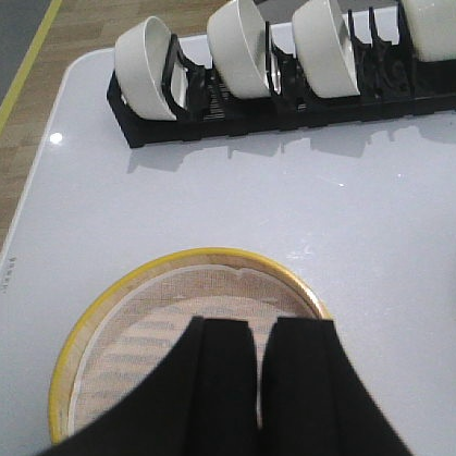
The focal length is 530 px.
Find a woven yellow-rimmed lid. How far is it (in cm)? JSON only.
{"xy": [131, 327], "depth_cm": 46.5}
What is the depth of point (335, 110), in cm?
60.1
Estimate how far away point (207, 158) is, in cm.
61.8
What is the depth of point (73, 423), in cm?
41.3
